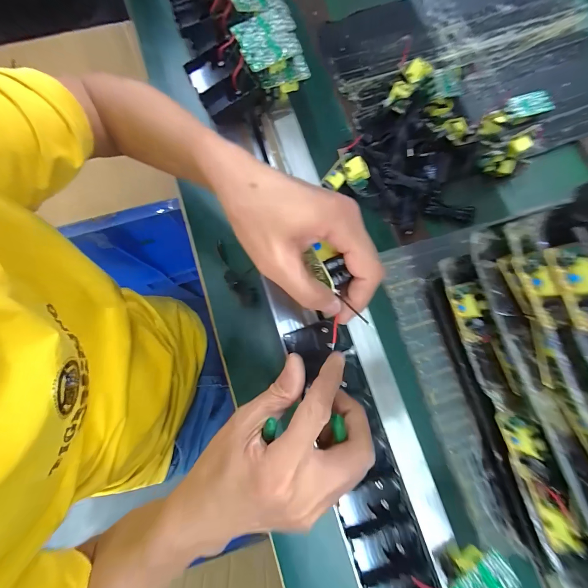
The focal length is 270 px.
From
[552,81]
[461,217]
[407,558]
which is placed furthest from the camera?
[552,81]

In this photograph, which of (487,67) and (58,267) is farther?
(487,67)

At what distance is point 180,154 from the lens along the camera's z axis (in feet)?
0.776

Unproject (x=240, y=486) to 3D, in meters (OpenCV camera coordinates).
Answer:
(-0.033, 0.121, 0.173)

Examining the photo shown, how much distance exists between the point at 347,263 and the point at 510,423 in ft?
0.874

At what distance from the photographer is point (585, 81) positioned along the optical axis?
18.15 inches

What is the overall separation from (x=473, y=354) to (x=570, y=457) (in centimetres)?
10.9

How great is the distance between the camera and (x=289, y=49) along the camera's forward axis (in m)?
0.338

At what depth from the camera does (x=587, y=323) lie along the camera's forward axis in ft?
0.656

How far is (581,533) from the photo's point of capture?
9.82 inches

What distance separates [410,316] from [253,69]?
0.374 meters

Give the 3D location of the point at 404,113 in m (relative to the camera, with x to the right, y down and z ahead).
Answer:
(0.170, -0.278, 0.423)

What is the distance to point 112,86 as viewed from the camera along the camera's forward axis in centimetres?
26.2

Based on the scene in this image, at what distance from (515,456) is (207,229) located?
47.7cm

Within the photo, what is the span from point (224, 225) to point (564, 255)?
1.266ft

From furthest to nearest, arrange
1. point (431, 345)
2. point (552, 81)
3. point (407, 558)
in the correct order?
1. point (552, 81)
2. point (431, 345)
3. point (407, 558)

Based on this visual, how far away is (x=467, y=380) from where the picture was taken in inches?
13.19

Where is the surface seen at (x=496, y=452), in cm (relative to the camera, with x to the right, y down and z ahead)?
(23.4, 18.4, 31.9)

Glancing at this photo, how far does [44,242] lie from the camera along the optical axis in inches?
10.16

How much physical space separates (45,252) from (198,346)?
0.275m

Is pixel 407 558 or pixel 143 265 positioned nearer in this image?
pixel 407 558

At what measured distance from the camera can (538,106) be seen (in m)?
0.425

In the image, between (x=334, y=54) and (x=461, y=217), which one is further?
(x=334, y=54)
